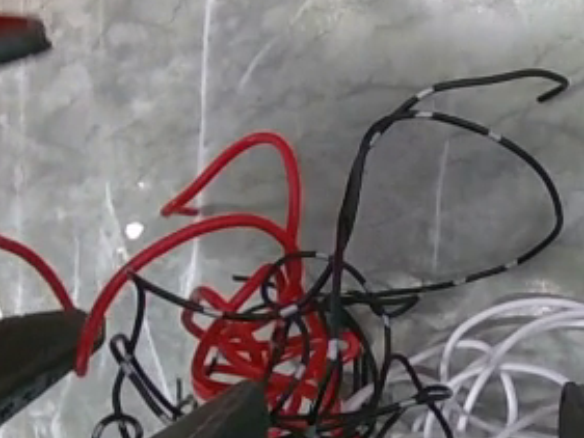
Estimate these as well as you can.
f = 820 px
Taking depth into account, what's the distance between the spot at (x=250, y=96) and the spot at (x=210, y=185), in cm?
3.0 cm
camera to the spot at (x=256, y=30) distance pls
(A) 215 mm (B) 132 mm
(A)
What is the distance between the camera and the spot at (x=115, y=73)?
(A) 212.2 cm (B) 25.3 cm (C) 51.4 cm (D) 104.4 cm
(B)
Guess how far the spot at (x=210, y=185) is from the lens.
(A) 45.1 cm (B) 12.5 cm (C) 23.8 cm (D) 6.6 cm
(C)
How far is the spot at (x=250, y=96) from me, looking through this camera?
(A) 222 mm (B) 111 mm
(A)
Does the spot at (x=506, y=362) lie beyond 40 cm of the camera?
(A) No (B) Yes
(A)
